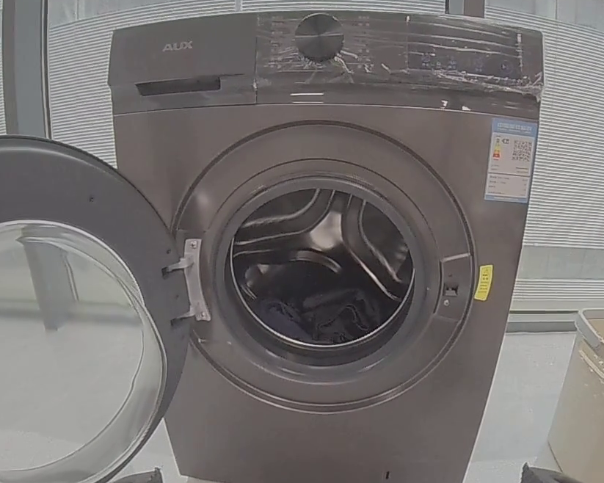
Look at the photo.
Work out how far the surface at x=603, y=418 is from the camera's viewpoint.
The camera is 0.540 meters from the surface at x=603, y=418.

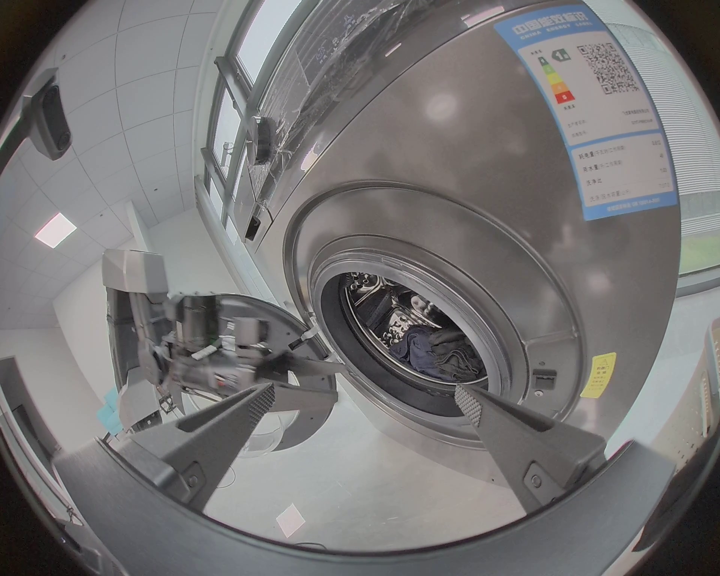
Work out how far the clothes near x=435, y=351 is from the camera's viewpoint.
The camera is 0.387 meters from the clothes near x=435, y=351.

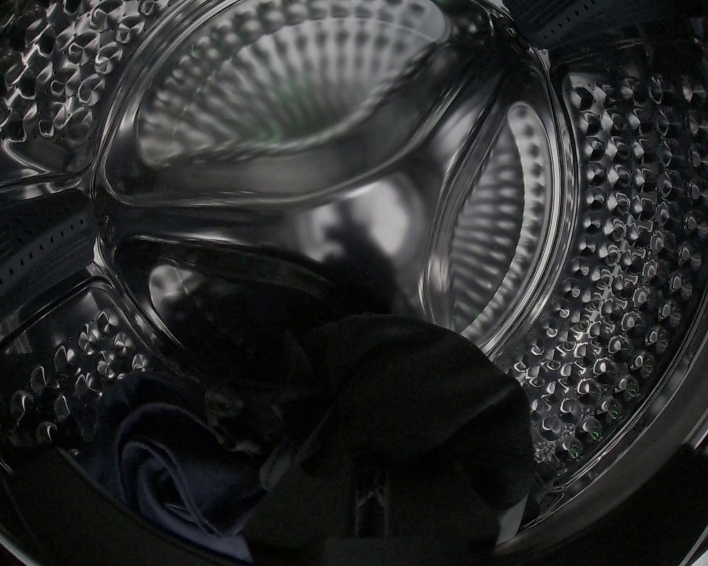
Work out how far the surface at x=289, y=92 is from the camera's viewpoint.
The camera is 0.120 meters from the surface at x=289, y=92.

